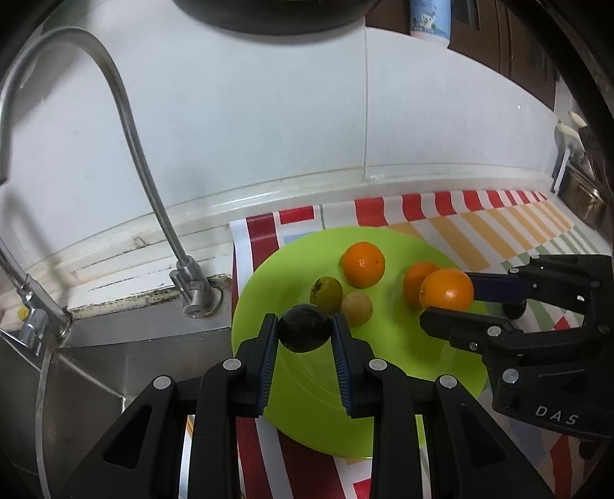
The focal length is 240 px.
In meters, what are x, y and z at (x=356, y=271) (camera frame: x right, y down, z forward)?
(0.044, 0.009, 0.193)

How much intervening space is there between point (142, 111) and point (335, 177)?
0.241m

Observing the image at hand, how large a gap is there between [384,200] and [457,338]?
0.769ft

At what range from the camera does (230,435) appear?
0.157 feet

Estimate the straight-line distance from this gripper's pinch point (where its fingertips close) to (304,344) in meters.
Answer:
0.022

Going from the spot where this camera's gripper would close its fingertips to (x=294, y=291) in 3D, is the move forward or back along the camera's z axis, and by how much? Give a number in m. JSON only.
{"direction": "forward", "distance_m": 0.077}

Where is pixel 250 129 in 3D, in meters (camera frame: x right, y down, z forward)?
(-0.057, -0.138, 0.216)

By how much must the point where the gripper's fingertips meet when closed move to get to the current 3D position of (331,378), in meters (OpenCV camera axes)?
(0.020, 0.050, 0.024)

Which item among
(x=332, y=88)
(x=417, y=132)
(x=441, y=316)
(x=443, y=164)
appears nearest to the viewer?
(x=441, y=316)

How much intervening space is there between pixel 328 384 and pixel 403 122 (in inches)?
11.81

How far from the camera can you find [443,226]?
28.1cm

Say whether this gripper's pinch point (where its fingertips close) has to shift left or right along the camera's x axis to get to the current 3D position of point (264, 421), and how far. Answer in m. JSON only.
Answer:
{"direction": "left", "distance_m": 0.028}

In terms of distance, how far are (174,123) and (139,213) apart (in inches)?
4.78

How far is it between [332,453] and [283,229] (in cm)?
23.3

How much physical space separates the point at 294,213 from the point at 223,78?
0.579 feet

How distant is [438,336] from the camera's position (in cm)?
10.8

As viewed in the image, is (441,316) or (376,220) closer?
(441,316)

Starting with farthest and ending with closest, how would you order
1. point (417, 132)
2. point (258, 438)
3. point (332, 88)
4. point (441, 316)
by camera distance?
point (417, 132) → point (332, 88) → point (258, 438) → point (441, 316)

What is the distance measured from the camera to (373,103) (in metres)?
0.221

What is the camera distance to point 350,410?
0.213 ft

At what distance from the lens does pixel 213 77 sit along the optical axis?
166 millimetres

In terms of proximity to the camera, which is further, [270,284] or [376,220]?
[376,220]

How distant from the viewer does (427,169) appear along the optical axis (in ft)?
0.979

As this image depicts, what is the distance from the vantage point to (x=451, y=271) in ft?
0.398

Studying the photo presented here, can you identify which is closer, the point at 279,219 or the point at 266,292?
the point at 266,292

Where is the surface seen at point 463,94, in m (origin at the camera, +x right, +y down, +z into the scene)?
(0.231, -0.241, 0.218)

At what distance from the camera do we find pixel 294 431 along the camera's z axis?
11.7 cm
